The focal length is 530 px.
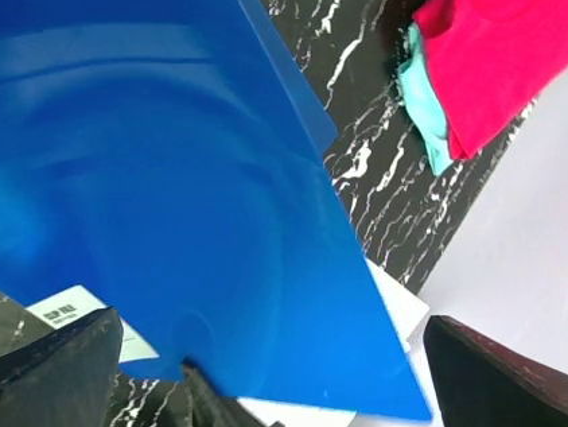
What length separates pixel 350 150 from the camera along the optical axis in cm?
52.4

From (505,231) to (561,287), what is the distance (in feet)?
0.358

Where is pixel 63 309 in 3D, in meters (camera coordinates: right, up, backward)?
(-0.135, -0.058, -0.315)

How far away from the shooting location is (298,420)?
686 millimetres

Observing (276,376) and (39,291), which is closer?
(276,376)

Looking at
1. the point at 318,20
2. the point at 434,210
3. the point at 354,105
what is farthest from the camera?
the point at 434,210

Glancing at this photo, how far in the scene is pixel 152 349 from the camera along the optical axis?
1.031 ft

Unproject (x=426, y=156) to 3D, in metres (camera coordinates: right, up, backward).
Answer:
(0.163, 0.064, -0.610)

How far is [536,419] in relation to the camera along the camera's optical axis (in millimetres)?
85

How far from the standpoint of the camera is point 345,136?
511mm

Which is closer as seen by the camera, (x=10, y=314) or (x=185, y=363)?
(x=185, y=363)

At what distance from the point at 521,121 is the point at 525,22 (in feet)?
0.692

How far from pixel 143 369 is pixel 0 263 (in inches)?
4.28

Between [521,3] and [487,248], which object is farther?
[487,248]

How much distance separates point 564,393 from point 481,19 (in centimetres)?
48.3

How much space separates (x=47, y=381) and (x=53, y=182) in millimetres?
167

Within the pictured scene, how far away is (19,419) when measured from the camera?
0.088 metres

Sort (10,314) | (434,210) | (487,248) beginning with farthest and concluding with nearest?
1. (487,248)
2. (434,210)
3. (10,314)

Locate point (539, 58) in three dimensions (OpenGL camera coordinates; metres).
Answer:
(0.271, 0.164, -0.571)

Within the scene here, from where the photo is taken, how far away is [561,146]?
725mm

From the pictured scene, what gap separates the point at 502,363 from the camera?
0.341 feet

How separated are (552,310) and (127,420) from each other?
0.544 metres

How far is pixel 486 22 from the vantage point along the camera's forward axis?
0.506 metres
